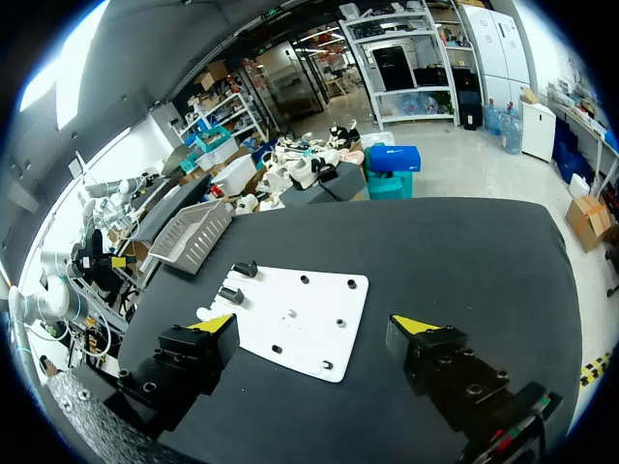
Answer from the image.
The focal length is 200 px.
- From the camera's point of view, is the surface at [328, 119] or the surface at [418, 87] farther away? Tell me briefly.
- Farther: the surface at [328, 119]
- Which is further into the scene, the surface at [308, 379] or the surface at [250, 76]? Tell me briefly.
- the surface at [250, 76]
- i need the depth for the surface at [235, 376]
Tell me briefly.
- 26 cm, roughly.
- Is the surface at [423, 265] further away from the camera than the surface at [225, 321]?
- Yep
- distance from the surface at [250, 76] to the surface at [308, 379]? Tell me briefly.
- 376 cm
